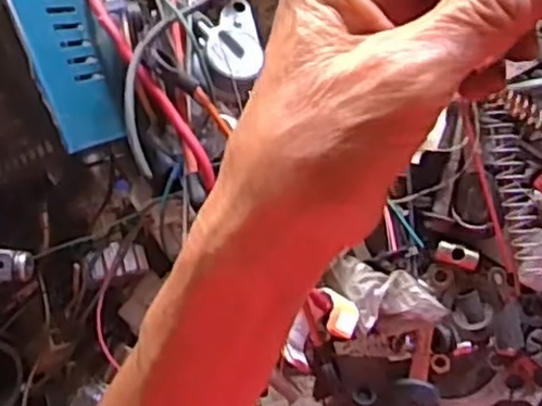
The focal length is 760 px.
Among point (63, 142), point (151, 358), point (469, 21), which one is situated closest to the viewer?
point (469, 21)

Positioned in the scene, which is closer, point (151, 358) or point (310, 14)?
point (310, 14)

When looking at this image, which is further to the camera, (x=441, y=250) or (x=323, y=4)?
(x=441, y=250)

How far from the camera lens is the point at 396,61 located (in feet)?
0.638

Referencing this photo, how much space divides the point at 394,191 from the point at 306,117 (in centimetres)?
19.2

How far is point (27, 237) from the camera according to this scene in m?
0.383

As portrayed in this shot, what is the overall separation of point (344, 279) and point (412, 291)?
0.110ft

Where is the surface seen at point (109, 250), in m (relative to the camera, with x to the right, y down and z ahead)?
(-0.078, 0.023, 0.366)

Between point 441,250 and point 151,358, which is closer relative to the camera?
point 151,358

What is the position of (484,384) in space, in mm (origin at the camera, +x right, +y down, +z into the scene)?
(109, 93, 381)

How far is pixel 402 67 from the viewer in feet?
0.636

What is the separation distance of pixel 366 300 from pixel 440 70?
18.6cm

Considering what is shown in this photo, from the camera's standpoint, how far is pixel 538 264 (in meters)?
0.367

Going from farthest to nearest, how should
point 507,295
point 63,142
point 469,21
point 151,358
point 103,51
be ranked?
1. point 507,295
2. point 103,51
3. point 63,142
4. point 151,358
5. point 469,21

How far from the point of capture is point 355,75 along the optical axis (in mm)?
199

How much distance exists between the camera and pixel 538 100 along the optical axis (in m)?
0.383

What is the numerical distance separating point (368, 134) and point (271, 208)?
3.4cm

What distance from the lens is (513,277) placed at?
0.375 m

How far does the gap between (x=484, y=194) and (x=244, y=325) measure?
0.557 ft

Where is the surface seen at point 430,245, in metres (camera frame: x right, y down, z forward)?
(0.081, 0.022, 0.381)

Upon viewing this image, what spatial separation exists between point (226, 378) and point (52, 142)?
119 mm

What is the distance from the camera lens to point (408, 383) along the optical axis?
14.91 inches

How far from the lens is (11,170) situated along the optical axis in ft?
1.067
